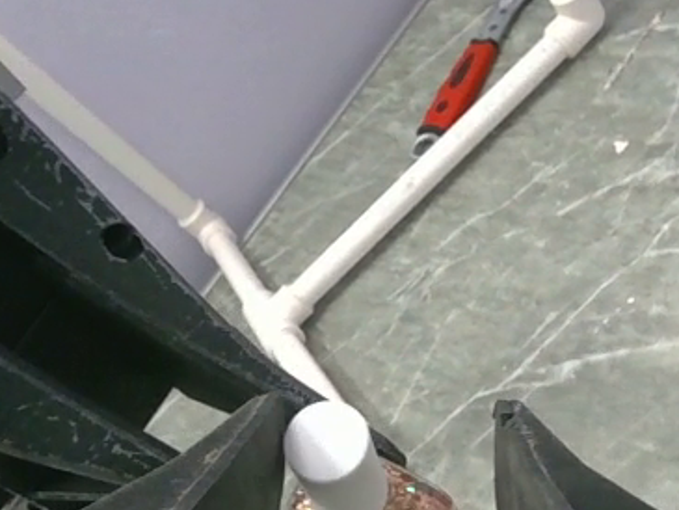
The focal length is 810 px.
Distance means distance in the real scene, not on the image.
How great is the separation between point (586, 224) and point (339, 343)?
8.58 inches

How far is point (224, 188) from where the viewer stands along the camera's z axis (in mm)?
849

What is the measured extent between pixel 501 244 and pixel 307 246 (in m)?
0.208

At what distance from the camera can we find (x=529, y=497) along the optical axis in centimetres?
9.3

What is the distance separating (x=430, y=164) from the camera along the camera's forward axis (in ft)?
2.200

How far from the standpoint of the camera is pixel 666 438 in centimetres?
44.5

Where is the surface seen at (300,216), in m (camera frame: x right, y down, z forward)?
(-0.035, -0.036, 0.785)

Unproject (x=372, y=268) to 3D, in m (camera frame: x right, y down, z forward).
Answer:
(0.030, 0.012, 0.680)

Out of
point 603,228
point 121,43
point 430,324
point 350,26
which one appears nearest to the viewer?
point 603,228

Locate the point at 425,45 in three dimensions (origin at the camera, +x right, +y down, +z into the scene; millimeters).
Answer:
(88, -209, 819)

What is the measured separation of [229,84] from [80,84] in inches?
5.79

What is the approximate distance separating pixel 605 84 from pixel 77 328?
0.536 m

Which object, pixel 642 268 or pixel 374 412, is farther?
pixel 374 412

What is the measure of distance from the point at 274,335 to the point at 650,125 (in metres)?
0.332

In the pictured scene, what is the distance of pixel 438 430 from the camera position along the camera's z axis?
54.7cm

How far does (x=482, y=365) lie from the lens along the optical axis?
55.5 cm

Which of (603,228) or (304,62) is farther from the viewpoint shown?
(304,62)

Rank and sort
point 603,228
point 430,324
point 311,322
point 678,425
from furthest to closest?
point 311,322 → point 430,324 → point 603,228 → point 678,425

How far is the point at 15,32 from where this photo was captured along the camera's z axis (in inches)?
27.38

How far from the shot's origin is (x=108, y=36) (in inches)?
29.17

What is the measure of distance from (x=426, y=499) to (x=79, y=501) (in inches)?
3.20

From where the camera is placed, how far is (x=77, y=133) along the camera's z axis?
29.11 inches

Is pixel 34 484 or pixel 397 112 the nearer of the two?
pixel 34 484
